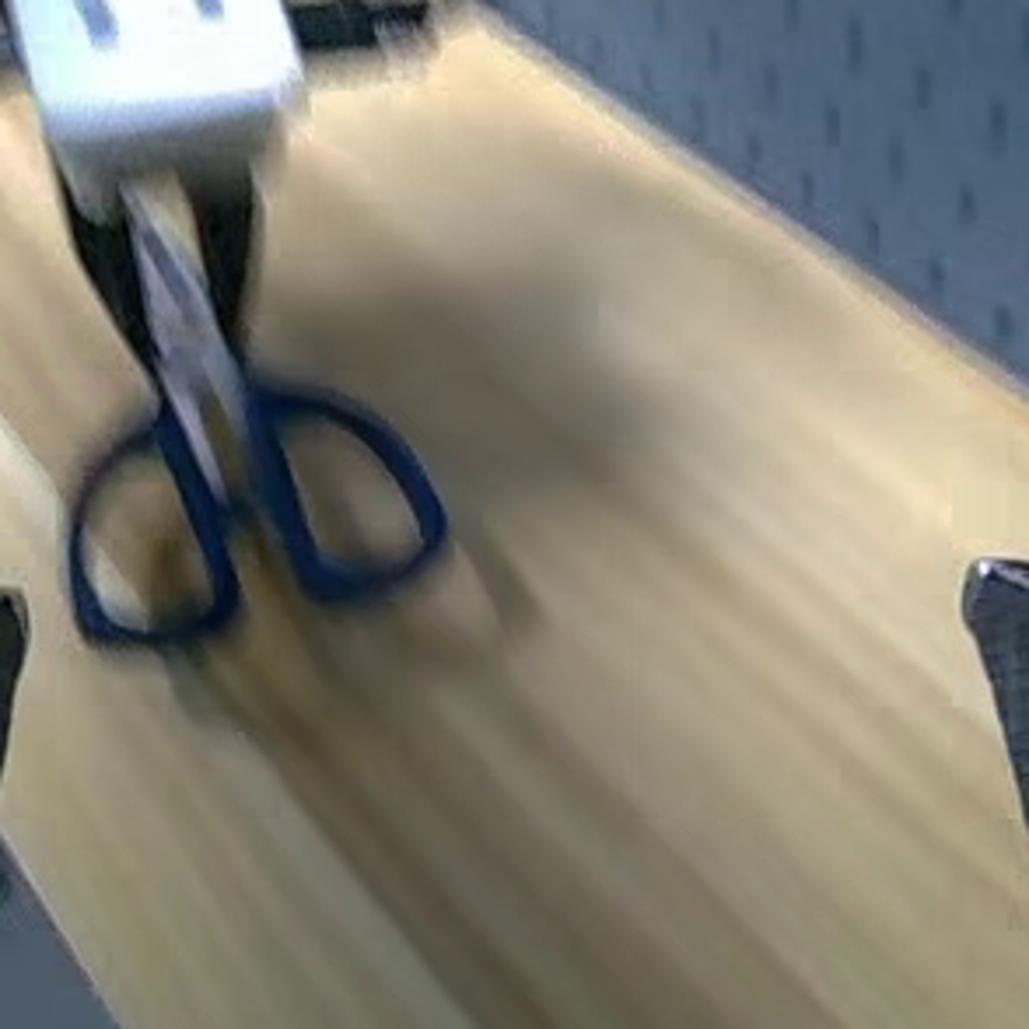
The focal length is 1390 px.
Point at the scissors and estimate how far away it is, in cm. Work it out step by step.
Pixel: (208, 400)
Edge pixels: (134, 424), (430, 480)
Apparent size = sqrt((430 - 134)**2 + (480 - 424)**2) = 301 px
Physical size ~ 7.4 cm
Depth = focal length * physical size / apparent size = 1390 * 7.4 / 301 = 34.2 cm
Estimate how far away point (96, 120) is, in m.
0.235
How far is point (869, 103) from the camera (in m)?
0.394
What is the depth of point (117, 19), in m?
0.241
